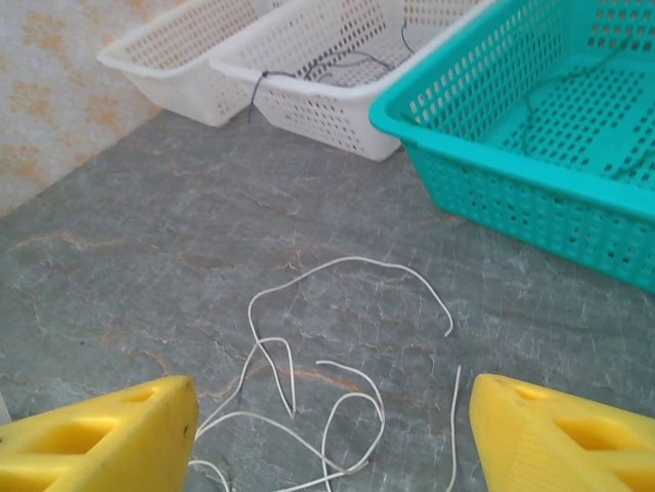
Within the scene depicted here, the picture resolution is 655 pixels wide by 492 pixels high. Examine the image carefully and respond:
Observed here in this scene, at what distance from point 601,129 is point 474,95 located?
0.401 feet

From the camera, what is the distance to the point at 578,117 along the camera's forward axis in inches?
15.17

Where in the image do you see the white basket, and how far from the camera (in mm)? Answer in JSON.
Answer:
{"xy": [338, 115], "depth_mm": 373}

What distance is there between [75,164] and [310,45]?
426 millimetres

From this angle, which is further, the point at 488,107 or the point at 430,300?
the point at 488,107

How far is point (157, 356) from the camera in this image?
0.327 meters

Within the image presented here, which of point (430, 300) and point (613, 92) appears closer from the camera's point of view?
point (430, 300)

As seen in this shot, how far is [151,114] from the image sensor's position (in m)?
0.698

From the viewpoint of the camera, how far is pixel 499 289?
28.9 centimetres

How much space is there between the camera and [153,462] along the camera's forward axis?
2.86 inches

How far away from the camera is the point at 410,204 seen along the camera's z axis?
369 mm

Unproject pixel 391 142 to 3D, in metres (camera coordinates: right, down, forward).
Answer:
(0.060, -0.100, 0.401)

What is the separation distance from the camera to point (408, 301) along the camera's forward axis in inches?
11.90

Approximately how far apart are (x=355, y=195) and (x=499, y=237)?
0.466ft

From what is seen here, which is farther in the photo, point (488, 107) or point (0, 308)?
point (0, 308)

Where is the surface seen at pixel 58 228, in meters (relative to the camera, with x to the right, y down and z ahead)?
(-0.343, -0.018, 0.499)

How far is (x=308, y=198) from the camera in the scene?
1.353 feet

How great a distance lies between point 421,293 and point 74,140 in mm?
612
